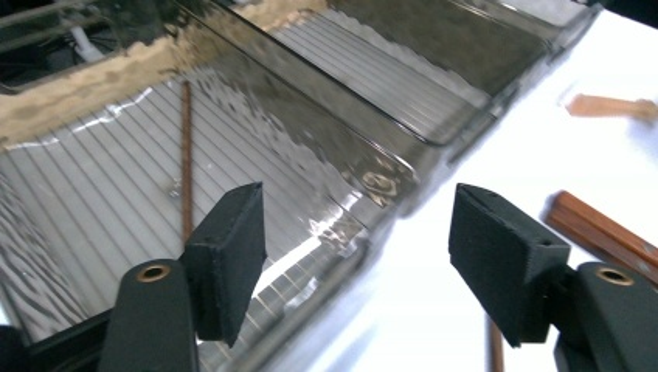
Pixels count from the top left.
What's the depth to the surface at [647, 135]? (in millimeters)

308

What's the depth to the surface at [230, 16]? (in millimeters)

236

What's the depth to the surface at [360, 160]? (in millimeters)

189

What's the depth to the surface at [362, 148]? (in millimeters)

180

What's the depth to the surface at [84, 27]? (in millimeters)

244

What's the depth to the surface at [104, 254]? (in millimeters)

205

